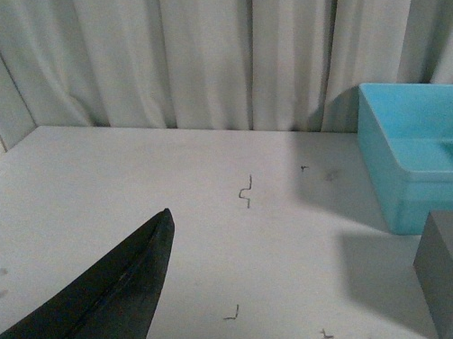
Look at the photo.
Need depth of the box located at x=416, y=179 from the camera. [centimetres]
37.5 centimetres
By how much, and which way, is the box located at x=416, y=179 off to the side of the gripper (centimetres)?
right 13.4 centimetres
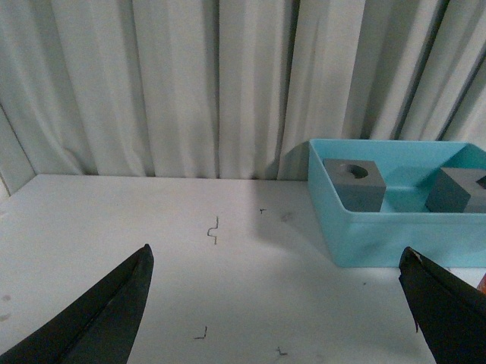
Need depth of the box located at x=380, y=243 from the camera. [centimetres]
39.9 centimetres
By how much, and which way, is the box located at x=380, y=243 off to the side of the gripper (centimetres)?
right 17.3 centimetres
